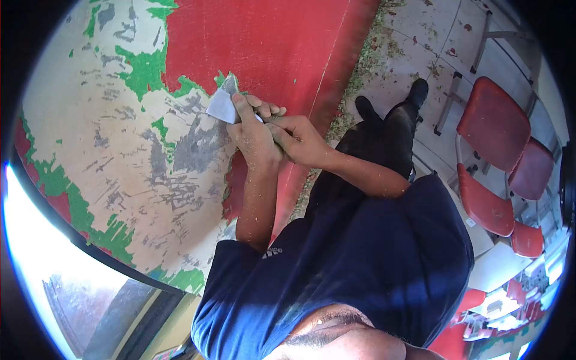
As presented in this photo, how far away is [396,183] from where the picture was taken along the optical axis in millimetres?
326

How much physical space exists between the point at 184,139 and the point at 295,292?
0.25m

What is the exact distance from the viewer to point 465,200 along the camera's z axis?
45.0 centimetres

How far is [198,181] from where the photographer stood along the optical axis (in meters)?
0.29

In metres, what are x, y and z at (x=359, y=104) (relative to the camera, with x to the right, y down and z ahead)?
(0.458, -0.577, 1.123)

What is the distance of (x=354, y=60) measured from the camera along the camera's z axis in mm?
960

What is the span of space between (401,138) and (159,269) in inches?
32.39

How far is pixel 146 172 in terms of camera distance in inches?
6.71

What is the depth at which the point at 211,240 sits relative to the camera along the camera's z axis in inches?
18.33

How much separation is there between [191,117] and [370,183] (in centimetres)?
31.5

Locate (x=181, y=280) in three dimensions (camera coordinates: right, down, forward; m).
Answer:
(-0.296, 0.248, 0.379)

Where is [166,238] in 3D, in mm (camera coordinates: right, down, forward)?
(-222, 89, 258)

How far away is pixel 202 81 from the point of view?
0.594 feet

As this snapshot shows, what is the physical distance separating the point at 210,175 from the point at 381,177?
1.050ft

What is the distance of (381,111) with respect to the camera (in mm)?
1086

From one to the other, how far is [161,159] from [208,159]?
4.09 inches

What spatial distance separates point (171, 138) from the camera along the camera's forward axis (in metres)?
0.19

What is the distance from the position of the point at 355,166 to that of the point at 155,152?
30.8 centimetres
